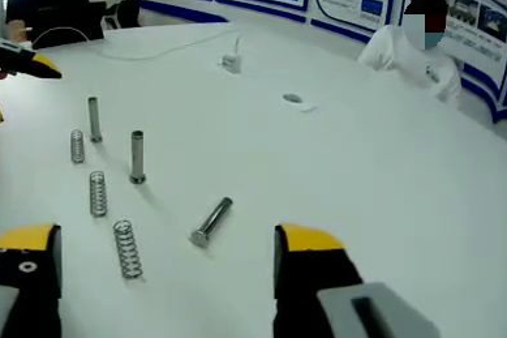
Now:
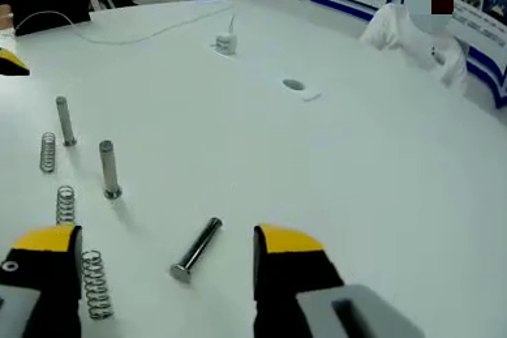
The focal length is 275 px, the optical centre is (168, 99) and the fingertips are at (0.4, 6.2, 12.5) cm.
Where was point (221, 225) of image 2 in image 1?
[231, 204]
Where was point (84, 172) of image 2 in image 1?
[112, 162]
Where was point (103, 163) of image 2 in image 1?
[133, 151]
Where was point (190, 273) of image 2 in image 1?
[208, 238]
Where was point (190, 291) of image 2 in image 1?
[207, 255]
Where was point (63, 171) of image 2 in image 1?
[92, 162]
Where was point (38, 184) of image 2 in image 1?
[69, 173]
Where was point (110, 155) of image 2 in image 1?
[140, 144]
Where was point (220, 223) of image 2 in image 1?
[231, 203]
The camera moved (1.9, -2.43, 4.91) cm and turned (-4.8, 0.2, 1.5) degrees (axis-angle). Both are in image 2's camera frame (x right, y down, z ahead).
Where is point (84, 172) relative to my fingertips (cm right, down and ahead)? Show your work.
Same point in image 1: (112, 162)
Lens distortion: too large to triangulate
Estimated depth ≈ 25.8 cm
Right of the camera ≈ -8.4 cm
Down from the camera ≈ 7.3 cm
From the fingertips = (right, down, depth) − fingertips = (-8.4, 7.3, 25.8) − (0.4, 6.2, 12.5) = (-8.8, 1.1, 13.3) cm
Between the fingers? no
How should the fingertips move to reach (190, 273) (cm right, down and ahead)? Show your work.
Same point in image 1: (208, 238)
Lens distortion: too large to triangulate
Estimated depth ≈ 17.1 cm
Right of the camera ≈ 1.6 cm
Down from the camera ≈ 12.6 cm
From the fingertips = (right, down, depth) − fingertips = (1.6, 12.6, 17.1) − (0.4, 6.2, 12.5) = (1.2, 6.4, 4.6) cm
Between the fingers? no
